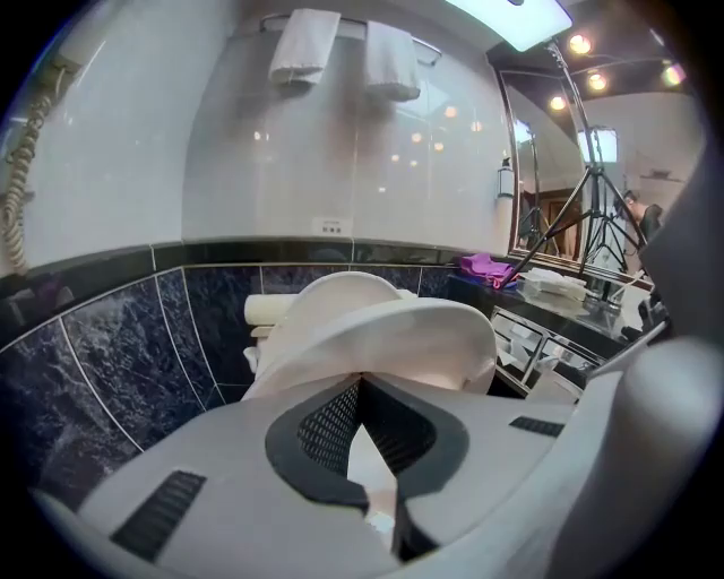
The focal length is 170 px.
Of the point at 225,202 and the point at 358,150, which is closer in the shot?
the point at 225,202

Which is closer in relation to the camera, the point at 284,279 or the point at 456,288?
the point at 284,279

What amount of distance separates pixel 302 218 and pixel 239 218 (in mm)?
159

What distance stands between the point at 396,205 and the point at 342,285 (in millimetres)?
312

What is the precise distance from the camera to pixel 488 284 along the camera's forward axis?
0.423m

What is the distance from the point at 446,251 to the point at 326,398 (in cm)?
57.0

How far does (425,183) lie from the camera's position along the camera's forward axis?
0.445 meters

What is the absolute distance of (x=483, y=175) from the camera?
0.484 metres

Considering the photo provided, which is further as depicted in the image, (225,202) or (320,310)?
(225,202)

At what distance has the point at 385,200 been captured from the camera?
43.1 centimetres

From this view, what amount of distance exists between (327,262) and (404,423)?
0.406 meters

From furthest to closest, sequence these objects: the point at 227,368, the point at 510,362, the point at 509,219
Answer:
the point at 509,219 → the point at 227,368 → the point at 510,362

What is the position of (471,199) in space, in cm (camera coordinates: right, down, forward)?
(39.5, -30.7, 49.7)

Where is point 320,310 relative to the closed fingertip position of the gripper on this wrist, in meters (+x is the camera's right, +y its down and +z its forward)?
(-0.068, -0.016, 0.158)

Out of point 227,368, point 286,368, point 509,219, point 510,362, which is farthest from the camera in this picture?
point 509,219

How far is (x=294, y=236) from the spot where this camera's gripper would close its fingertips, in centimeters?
37.8

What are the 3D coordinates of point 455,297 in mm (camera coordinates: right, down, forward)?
(334, 38, 541)

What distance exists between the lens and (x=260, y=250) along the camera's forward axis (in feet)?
1.267

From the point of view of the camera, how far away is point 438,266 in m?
0.532

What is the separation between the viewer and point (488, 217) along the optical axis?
1.759 ft

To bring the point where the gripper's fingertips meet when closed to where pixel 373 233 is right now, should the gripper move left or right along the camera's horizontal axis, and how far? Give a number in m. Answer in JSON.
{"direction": "right", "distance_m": 0.034}

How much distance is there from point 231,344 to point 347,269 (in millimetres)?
414

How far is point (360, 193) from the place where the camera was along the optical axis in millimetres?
411

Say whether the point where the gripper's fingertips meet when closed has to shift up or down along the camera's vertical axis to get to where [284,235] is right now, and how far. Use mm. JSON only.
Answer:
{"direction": "up", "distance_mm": 180}

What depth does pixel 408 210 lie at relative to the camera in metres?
0.456

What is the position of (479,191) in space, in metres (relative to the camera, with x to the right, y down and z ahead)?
(0.438, -0.346, 0.497)

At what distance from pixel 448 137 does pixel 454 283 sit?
49.8cm
